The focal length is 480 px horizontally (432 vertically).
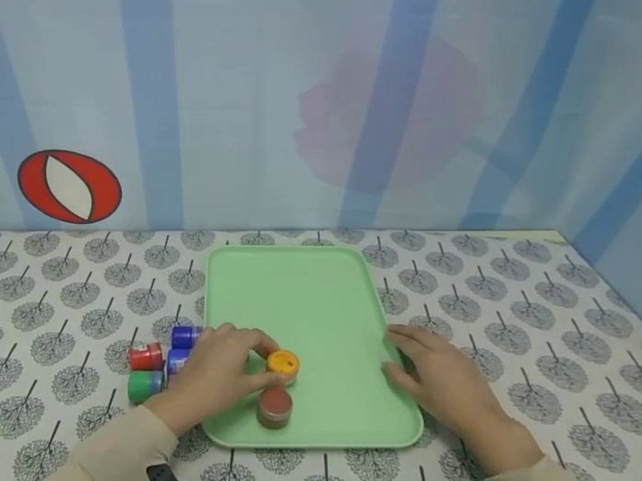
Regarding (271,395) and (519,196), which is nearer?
(271,395)

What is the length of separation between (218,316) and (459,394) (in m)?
0.27

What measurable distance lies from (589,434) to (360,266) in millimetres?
301

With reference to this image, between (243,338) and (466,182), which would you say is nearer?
(243,338)

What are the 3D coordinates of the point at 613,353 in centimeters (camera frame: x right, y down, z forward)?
(33.1, 14.4, 64.3)

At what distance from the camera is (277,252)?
670 mm

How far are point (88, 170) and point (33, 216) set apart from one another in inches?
5.32

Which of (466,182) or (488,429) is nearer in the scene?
(488,429)

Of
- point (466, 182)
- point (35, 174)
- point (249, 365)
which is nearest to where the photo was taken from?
point (249, 365)

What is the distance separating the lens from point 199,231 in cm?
68.0

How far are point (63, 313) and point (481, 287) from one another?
21.42 inches

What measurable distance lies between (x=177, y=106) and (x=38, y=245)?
296mm

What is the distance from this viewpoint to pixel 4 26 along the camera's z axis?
445 mm

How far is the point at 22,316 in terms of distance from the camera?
521mm

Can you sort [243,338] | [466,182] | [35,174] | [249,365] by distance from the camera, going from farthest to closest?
[466,182]
[35,174]
[249,365]
[243,338]

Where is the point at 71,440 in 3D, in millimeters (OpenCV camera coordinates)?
(-240, 215, 430)

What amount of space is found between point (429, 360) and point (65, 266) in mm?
464

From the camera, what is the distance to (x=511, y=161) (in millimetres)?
711

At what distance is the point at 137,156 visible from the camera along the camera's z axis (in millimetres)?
586

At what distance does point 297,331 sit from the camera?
570mm

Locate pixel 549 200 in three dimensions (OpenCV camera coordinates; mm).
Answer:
(317, -64, 764)

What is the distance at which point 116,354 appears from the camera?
512 millimetres

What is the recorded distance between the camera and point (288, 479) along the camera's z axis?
1.468 feet
